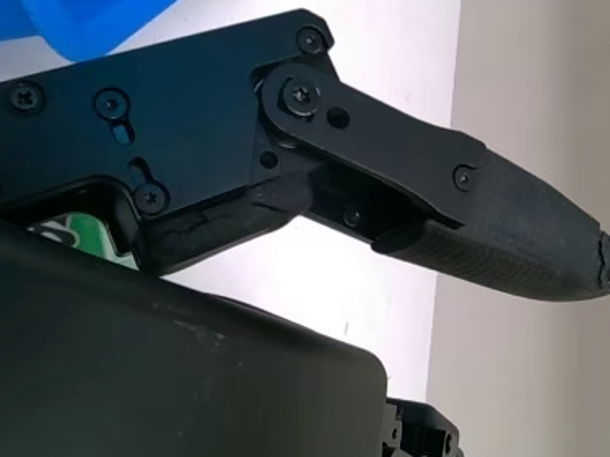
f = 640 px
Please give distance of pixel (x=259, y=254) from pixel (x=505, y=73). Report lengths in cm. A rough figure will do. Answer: 60 cm
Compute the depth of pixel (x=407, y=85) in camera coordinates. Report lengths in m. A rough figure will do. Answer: 0.60 m
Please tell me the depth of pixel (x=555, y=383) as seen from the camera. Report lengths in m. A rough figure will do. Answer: 0.71 m
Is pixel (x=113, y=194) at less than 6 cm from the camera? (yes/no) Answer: No
